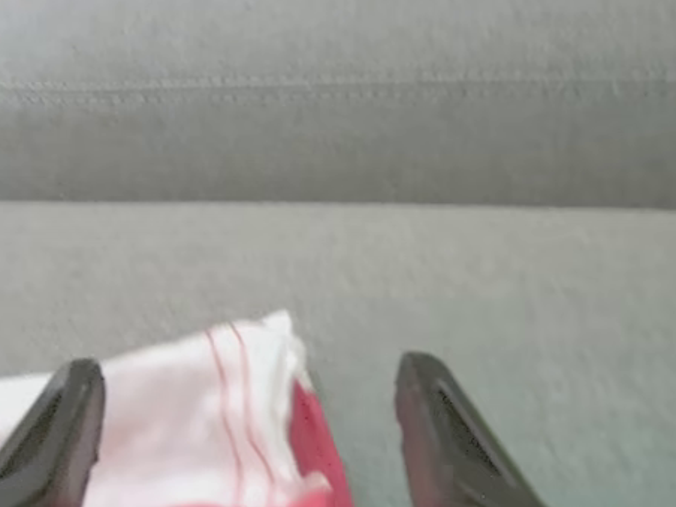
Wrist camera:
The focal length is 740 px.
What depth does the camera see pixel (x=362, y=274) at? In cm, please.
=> ~20.3 centimeters.
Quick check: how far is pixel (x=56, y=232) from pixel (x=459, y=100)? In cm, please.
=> ~19.6 centimeters.
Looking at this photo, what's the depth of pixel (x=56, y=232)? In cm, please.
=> ~22.6 centimeters.
